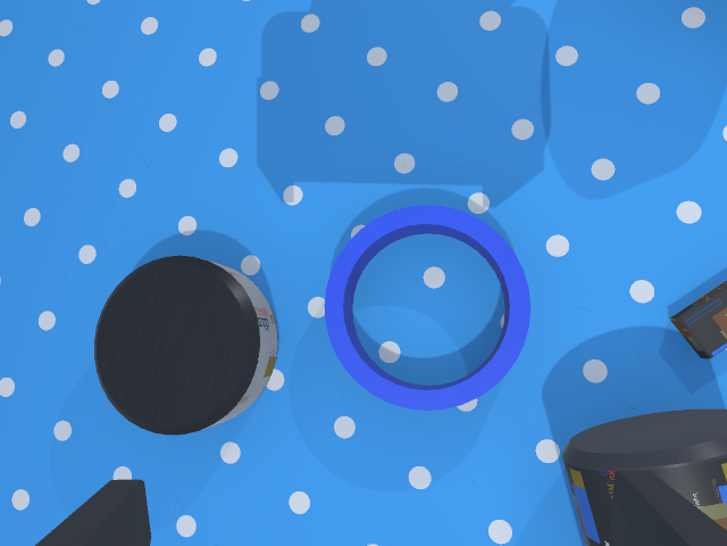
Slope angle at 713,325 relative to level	0°
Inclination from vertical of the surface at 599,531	24°
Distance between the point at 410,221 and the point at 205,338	4.3 inches
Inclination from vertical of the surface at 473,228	89°
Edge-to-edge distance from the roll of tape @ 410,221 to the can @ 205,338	1.2 inches
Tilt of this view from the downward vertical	12°
